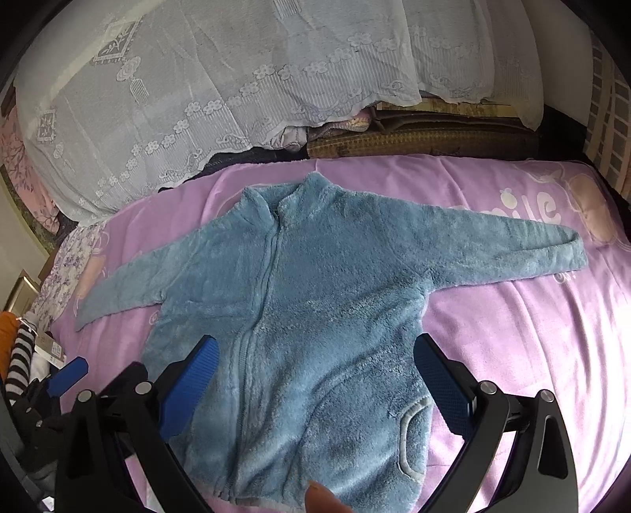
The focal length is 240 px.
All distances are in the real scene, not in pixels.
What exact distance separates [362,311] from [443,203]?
21.2cm

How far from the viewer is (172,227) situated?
0.448m

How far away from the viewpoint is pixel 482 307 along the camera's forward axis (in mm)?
223

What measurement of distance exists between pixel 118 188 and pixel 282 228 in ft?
2.336

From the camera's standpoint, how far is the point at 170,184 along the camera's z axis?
2.067 ft

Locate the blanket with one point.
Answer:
[532,336]

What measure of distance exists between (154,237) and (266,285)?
33.3 centimetres

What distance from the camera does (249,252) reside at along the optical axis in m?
0.350

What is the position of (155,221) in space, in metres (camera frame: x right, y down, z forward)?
(-0.382, -0.110, 0.477)

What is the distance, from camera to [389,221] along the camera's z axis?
317 millimetres

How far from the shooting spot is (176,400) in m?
0.068

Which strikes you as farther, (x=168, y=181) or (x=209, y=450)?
(x=168, y=181)

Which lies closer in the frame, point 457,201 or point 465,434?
point 465,434

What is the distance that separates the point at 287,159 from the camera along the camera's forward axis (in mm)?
617

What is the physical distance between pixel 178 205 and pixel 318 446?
554mm

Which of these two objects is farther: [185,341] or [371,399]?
[185,341]

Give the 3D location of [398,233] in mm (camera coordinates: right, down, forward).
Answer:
(106, -45, 305)

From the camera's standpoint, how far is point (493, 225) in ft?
0.907
